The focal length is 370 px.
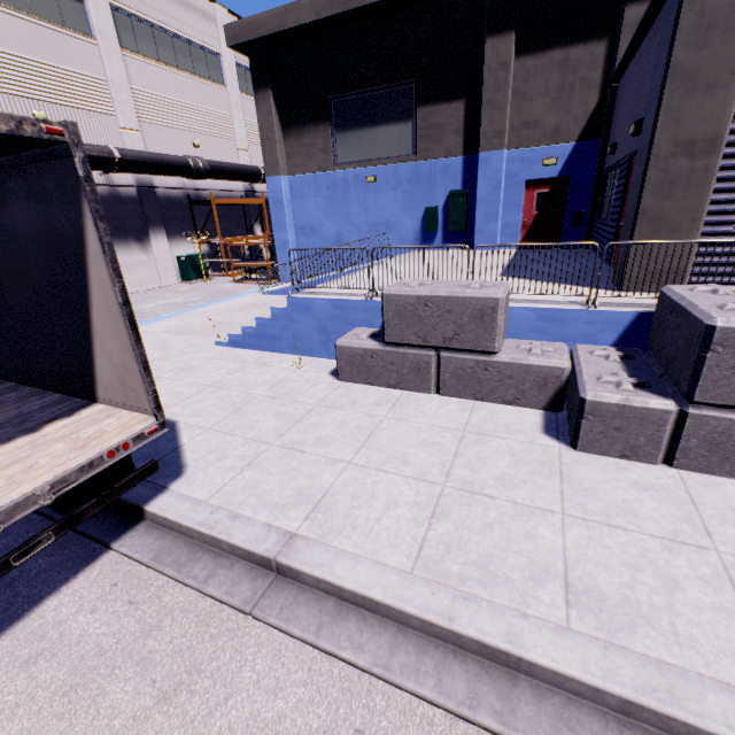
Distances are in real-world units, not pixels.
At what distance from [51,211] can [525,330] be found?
6506mm

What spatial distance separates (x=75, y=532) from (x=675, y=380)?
24.1 feet

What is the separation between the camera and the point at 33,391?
4.87 metres

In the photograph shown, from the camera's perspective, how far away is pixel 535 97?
500 inches

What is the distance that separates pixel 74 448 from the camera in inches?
139

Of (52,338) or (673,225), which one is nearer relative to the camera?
(52,338)

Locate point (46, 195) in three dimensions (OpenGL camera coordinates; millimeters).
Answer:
(-2972, 1590, -3402)

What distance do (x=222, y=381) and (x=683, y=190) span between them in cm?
889

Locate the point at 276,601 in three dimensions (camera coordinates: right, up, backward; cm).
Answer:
(-83, -212, -333)

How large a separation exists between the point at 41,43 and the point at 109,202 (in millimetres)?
5914

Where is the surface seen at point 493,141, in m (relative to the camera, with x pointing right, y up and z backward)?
(4.62, 8.29, -13.51)

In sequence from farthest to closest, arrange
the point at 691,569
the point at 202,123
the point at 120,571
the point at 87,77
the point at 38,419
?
the point at 202,123
the point at 87,77
the point at 38,419
the point at 120,571
the point at 691,569

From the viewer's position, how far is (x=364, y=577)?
326 centimetres

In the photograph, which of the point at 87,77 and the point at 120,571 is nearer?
the point at 120,571

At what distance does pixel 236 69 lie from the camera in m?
23.4

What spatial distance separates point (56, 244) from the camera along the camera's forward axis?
11.8 ft

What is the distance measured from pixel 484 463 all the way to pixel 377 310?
152 inches

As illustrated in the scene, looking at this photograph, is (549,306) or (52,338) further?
(549,306)

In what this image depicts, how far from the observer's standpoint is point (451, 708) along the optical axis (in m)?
2.56

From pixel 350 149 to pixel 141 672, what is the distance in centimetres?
1802

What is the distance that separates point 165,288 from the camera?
20.0 m

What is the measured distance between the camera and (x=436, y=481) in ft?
14.4

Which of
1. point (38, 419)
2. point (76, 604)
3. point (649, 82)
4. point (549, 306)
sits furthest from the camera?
point (649, 82)
